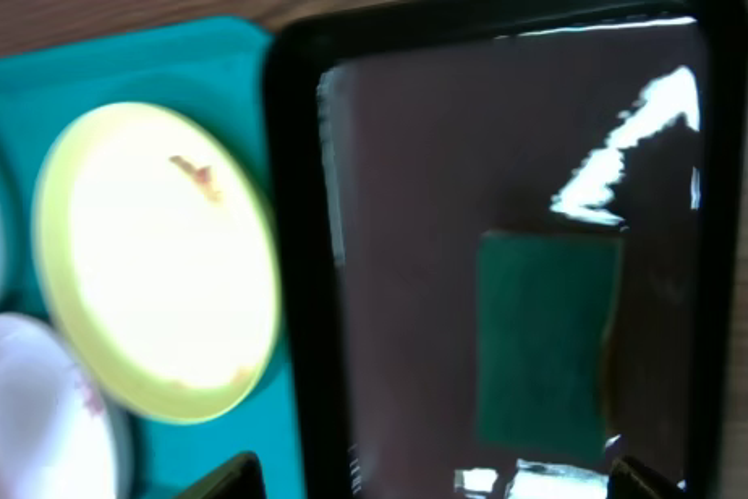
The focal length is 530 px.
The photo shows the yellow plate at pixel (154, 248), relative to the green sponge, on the left.
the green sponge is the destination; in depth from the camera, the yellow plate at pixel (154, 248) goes closer
